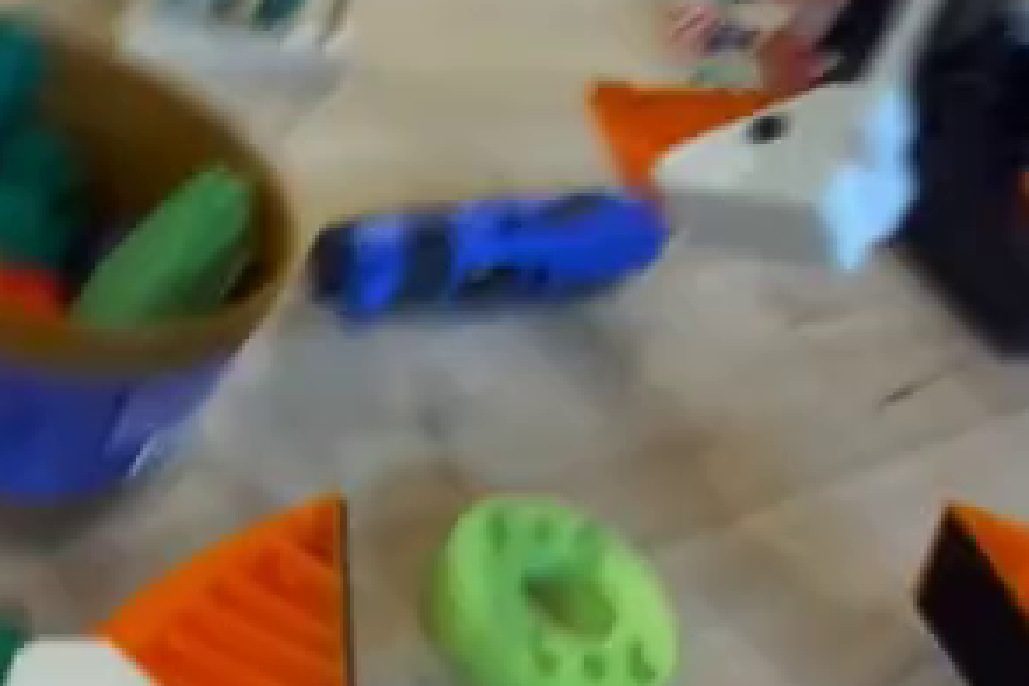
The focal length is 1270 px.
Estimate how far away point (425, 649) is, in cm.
41.1
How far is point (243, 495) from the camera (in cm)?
42.2
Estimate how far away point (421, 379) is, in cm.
50.7
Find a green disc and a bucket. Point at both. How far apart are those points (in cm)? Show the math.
Green disc: at (551, 607), depth ≈ 44.2 cm
Bucket: at (15, 411), depth ≈ 31.6 cm
Gap across the image ≈ 16.4 cm
Depth gap = 44.2 − 31.6 = 12.6 cm
Straight-line distance = √(gap across the image² + depth gap²) = √(16.4² + 12.6²) = 20.7 cm
